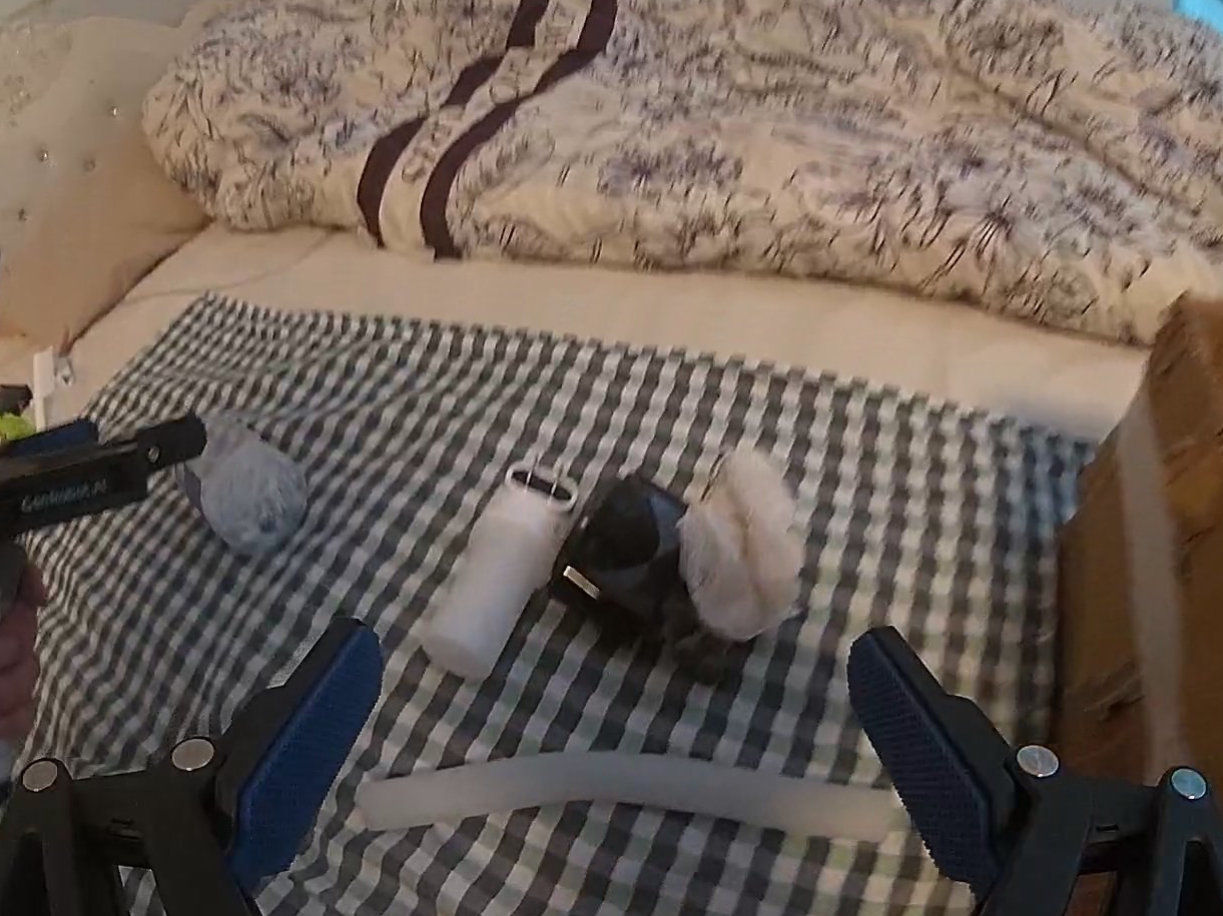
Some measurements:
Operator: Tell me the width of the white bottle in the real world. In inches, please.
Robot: Approx. 1.4 inches
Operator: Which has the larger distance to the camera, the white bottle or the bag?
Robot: The bag
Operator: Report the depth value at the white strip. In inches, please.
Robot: Approx. 8.4 inches
